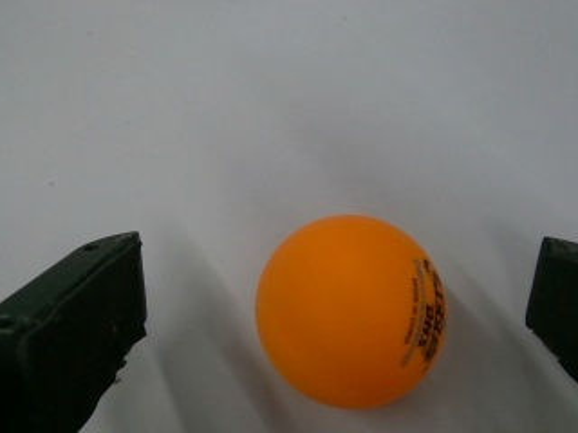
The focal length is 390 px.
check: width of the orange ball < 2 cm? (Y/N)
Answer: N.
What's the camera's distance to the orange ball, in cm?
Answer: 7.0 cm.
